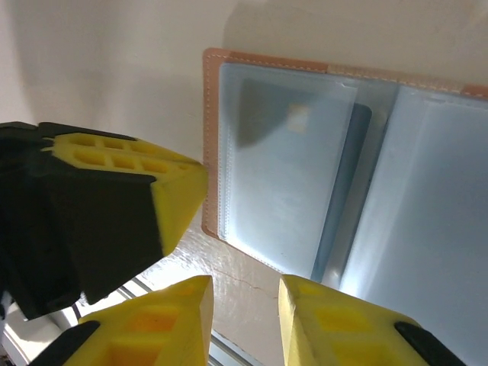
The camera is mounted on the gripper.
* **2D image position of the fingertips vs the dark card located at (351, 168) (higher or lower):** lower
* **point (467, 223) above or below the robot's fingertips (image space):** above
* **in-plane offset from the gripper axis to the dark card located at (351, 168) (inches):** right 1.5, up 1.1
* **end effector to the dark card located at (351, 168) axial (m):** 0.032
